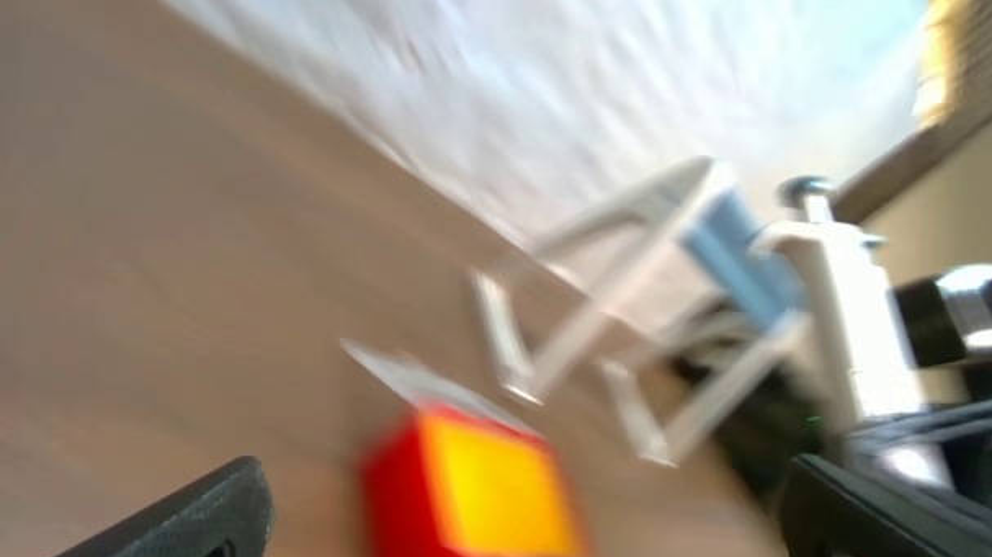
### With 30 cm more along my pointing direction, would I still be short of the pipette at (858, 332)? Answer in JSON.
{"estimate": false}

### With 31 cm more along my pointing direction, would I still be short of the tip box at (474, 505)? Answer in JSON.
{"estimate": false}

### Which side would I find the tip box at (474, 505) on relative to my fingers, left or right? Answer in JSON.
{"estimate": "left"}

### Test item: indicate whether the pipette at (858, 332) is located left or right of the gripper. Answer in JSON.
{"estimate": "right"}

